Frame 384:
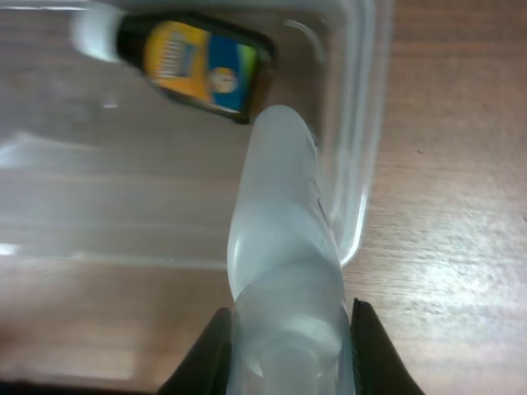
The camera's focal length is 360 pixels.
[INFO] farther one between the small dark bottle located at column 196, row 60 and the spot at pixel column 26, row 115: the spot at pixel column 26, row 115
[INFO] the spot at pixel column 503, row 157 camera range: 0.23m
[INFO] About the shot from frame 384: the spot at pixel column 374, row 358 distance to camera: 0.06m
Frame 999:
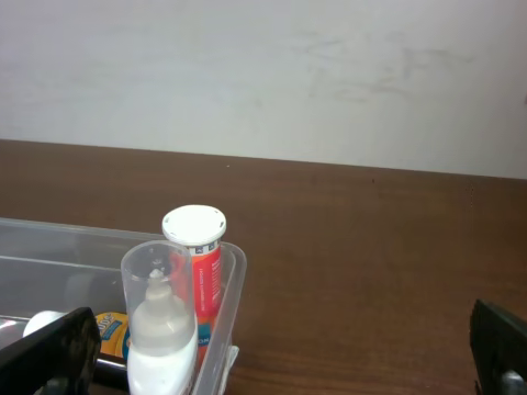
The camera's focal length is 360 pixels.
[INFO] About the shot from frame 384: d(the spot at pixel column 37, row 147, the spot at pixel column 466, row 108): 0.30m
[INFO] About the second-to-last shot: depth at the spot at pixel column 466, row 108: 0.23m
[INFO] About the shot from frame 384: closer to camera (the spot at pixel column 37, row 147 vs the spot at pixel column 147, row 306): the spot at pixel column 37, row 147
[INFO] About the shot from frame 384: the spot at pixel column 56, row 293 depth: 0.32m
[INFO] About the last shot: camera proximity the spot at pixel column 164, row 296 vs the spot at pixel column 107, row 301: the spot at pixel column 164, row 296
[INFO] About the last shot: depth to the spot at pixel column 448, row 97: 0.55m
